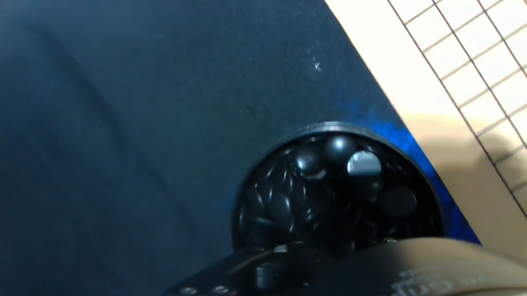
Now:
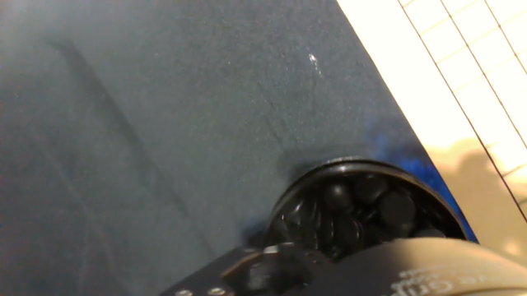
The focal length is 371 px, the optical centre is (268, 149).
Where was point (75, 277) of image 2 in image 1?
[63, 259]
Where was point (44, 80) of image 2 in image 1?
[24, 67]
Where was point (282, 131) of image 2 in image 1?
[256, 104]
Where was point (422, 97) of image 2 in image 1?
[392, 61]
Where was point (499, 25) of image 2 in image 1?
out of view
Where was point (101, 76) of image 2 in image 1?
[78, 59]
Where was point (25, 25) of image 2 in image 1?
[4, 14]
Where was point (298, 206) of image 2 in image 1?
[270, 171]
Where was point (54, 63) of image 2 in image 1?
[33, 49]
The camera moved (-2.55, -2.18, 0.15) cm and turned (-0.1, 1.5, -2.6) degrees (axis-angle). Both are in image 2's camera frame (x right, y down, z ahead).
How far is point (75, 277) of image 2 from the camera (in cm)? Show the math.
Match in image 1: (63, 259)
Lens distortion: small
With the camera's turn undone = (63, 259) rotated by (0.1, -1.5, 2.6) degrees = (45, 250)
Shift in x = 45 - 75 = -30 px
Pixels from centre = 45 - 268 = -223 px
Depth = (focal length · move right - pixels from centre · move ahead) / shift = (371 · (-2.55) - (-223) · 0.15) / (-30) = (-946.05 - (-33.45)) / (-30) = -912.6 / (-30) = 30.4 cm
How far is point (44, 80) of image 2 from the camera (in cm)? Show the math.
Match in image 1: (24, 67)
Lens distortion: small
With the camera's turn undone = (24, 67) rotated by (0.1, -1.5, 2.6) degrees = (14, 53)
Shift in x = 14 - 44 = -30 px
Pixels from centre = 14 - 268 = -254 px
Depth = (focal length · move right - pixels from centre · move ahead) / shift = (371 · (-2.55) - (-254) · 0.15) / (-30) = (-946.05 - (-38.1)) / (-30) = -907.95 / (-30) = 30.3 cm
